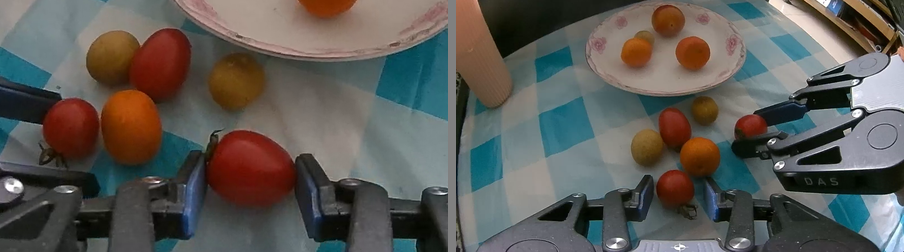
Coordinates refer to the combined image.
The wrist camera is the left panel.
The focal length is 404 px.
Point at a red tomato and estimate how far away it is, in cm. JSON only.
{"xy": [251, 169], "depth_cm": 13.3}
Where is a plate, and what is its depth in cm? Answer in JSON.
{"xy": [435, 28], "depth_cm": 16.3}
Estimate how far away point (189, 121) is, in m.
0.19
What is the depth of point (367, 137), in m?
0.18
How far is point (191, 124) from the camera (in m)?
0.19
